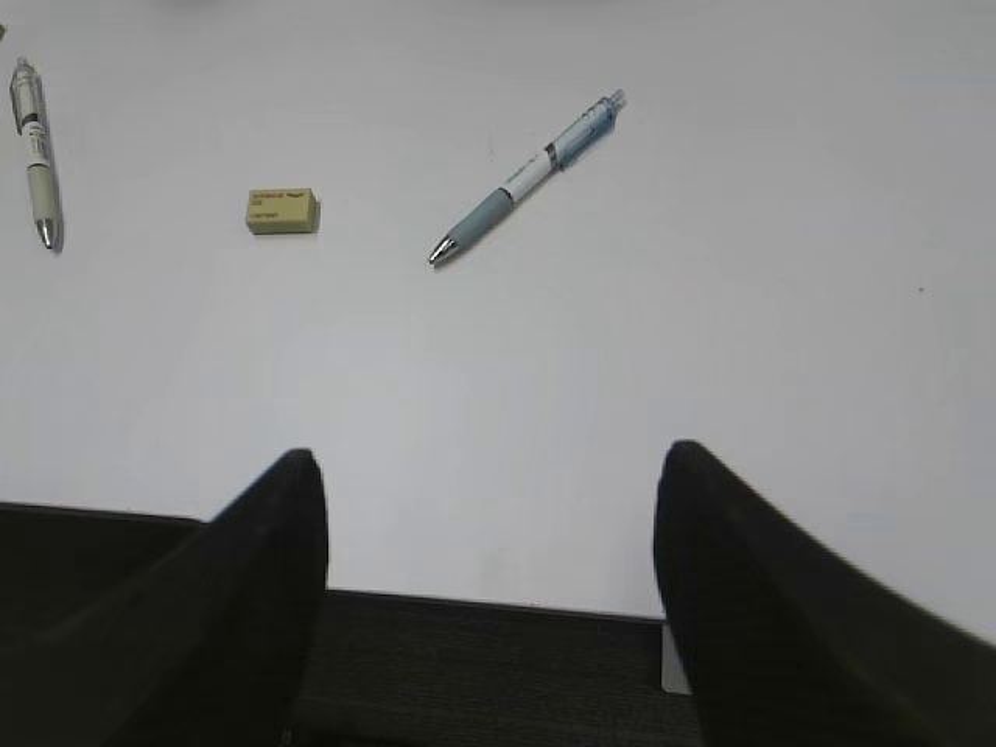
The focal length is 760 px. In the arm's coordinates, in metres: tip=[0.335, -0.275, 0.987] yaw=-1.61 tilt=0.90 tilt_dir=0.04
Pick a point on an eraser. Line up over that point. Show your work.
Eraser: at (277, 210)
Going straight down, the gripper lands at: (555, 709)
Gap right in the picture ≈ -0.122 m
Gap up in the picture ≈ 0.205 m
Picture right, in the arm's axes = (cos(yaw), sin(yaw)) = (cos(-1.61), sin(-1.61)) = (-0.039, -0.999)
Picture up, in the arm's axes = (-sin(yaw), cos(yaw)) = (0.999, -0.039)
Move = gap right × picture right + gap up × picture up = -0.122 × (-0.039, -0.999) + 0.205 × (0.999, -0.039) = (0.210, 0.114) m
New position = tip + move = (0.335, -0.275) + (0.210, 0.114) = (0.545, -0.161) m
Length of the move = √(0.210² + 0.114²) = 0.239 m
Lined up before moving (within 0.02 m)? 0.239 ≥ 0.02, so no
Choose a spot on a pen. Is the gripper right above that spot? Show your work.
Pen: at (596, 123)
Going straight down, the gripper lands at: (555, 709)
Gap right in the picture ≈ 0.041 m
Gap up in the picture ≈ 0.255 m
Picture right, in the arm's axes = (cos(yaw), sin(yaw)) = (cos(-1.61), sin(-1.61)) = (-0.039, -0.999)
Picture up, in the arm's axes = (-sin(yaw), cos(yaw)) = (0.999, -0.039)
Move = gap right × picture right + gap up × picture up = 0.041 × (-0.039, -0.999) + 0.255 × (0.999, -0.039) = (0.253, -0.051) m
New position = tip + move = (0.335, -0.275) + (0.253, -0.051) = (0.588, -0.326) m
Length of the move = √(0.253² + (-0.051)²) = 0.258 m
Lined up (within 0.02 m)? 0.258 ≥ 0.02, so no
